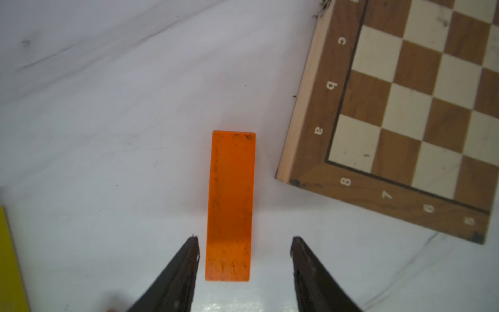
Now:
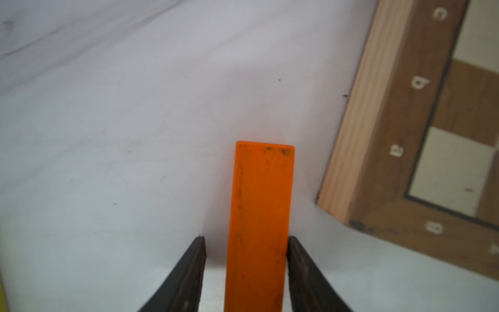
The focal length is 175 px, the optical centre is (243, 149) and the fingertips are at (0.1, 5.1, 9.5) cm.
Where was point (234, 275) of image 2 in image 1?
[213, 231]
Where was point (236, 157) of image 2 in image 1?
[212, 142]
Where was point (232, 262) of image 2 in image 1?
[211, 221]
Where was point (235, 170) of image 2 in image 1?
[212, 152]
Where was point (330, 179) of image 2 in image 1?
[283, 157]
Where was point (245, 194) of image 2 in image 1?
[219, 169]
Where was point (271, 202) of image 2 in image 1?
[239, 174]
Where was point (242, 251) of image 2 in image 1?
[218, 213]
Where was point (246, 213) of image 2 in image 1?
[221, 183]
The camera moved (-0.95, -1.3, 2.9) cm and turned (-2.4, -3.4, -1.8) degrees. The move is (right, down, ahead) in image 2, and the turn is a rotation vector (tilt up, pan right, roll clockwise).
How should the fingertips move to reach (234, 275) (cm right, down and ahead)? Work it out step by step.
Match in image 1: (213, 231)
Lens distortion: small
Corrected for the turn = (213, 231) rotated by (2.4, 3.4, 1.8) degrees = (222, 221)
Shift in y = 221 - 275 = -54 px
Pixels from centre = 221 - 149 = 72 px
Depth = (focal length × move down - pixels from centre × move ahead) / shift = (175 × (-1.3) - 72 × 2.9) / (-54) = (-227.5 - 208.8) / (-54) = -436.3 / (-54) = 8.1 cm
Right of the camera ≈ -0.4 cm
Down from the camera ≈ 5.4 cm
Offset = (right, down, depth) - fingertips = (-0.4, 5.4, 8.1) - (0.1, 5.1, 9.5) = (-0.5, 0.3, -1.4) cm
Between the fingers? yes
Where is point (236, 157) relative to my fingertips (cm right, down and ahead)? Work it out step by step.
Match in image 1: (212, 142)
Lens distortion: small
Corrected for the turn = (212, 142) rotated by (2.4, 3.4, 1.8) degrees = (223, 134)
Shift in y = 134 - 157 = -23 px
Pixels from centre = 134 - 149 = -15 px
Depth = (focal length × move down - pixels from centre × move ahead) / shift = (175 × (-1.3) - (-15) × 2.9) / (-23) = (-227.5 - (-43.5)) / (-23) = -184 / (-23) = 8.0 cm
Right of the camera = (x - centre x) × depth / focal length = (236 - 243) × 8.0 / 175 = -0.3 cm
Down from the camera = (y - centre y) × depth / focal length = (157 - 149) × 8.0 / 175 = 0.4 cm
Offset = (right, down, depth) - fingertips = (-0.3, 0.4, 8.0) - (0.1, 5.1, 9.5) = (-0.4, -4.7, -1.5) cm
Between the fingers? no
